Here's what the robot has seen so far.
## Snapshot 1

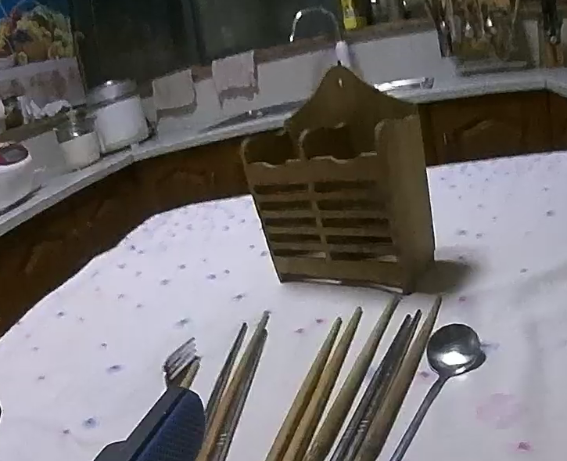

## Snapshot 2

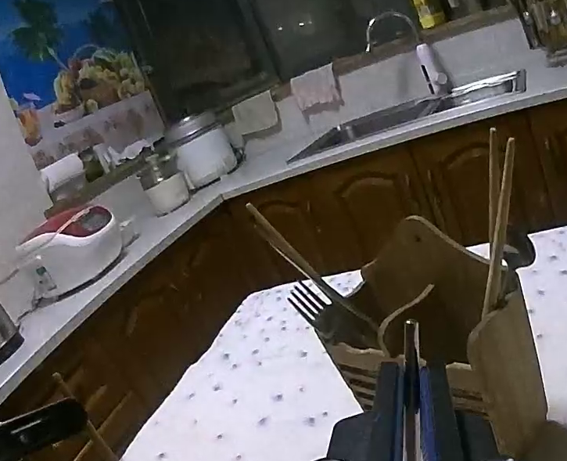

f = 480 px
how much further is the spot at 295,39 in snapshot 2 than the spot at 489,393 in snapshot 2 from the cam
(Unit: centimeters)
186.0 cm farther.
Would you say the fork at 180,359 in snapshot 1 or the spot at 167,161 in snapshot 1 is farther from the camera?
The spot at 167,161 in snapshot 1 is the more distant one.
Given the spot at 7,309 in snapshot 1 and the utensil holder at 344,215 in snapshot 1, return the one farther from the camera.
It would be the spot at 7,309 in snapshot 1.
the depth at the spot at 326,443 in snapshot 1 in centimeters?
Its depth is about 24.6 cm.
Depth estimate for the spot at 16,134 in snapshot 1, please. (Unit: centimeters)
The camera is 179.2 cm from the spot at 16,134 in snapshot 1.
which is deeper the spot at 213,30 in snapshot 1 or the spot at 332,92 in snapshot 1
The spot at 213,30 in snapshot 1, by depth.
